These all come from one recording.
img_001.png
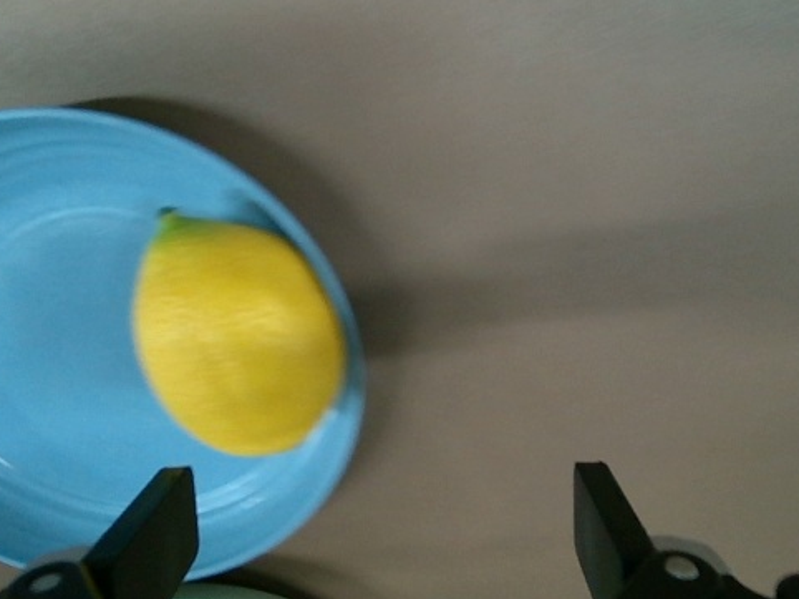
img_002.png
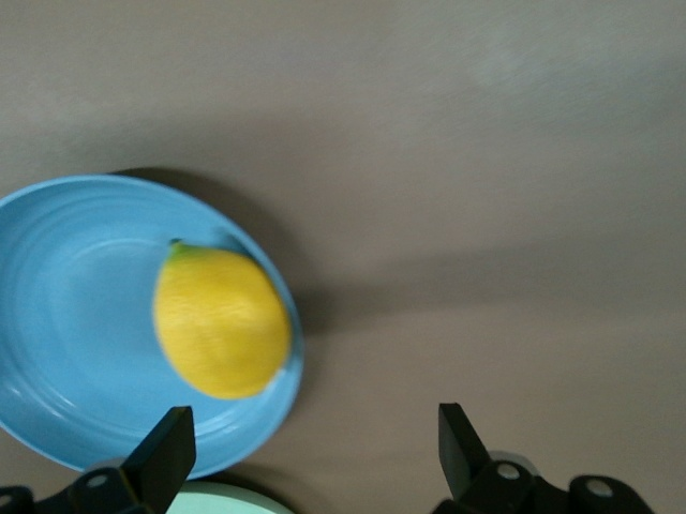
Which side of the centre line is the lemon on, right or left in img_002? left
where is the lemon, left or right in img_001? left
